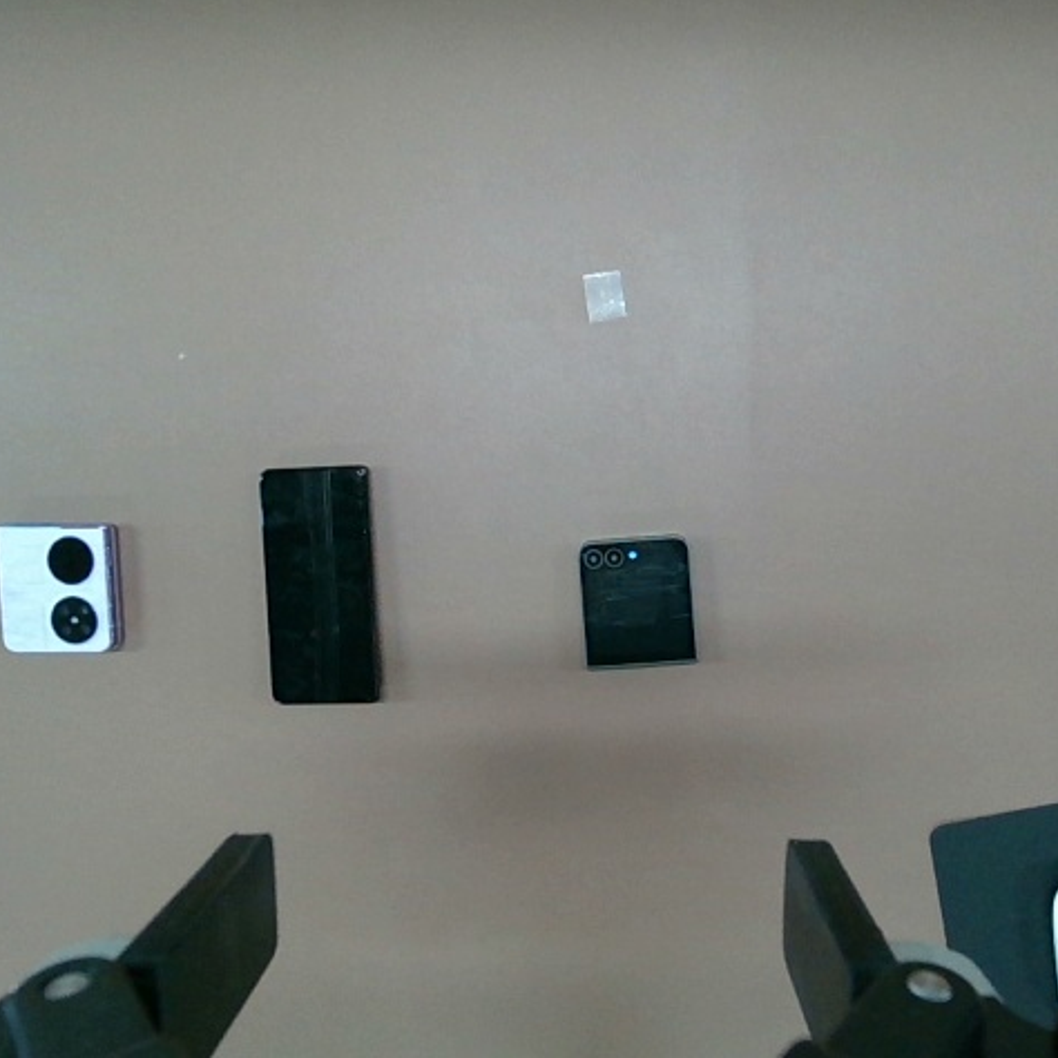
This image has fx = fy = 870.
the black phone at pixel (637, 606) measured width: 0.070 m
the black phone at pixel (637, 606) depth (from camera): 0.565 m
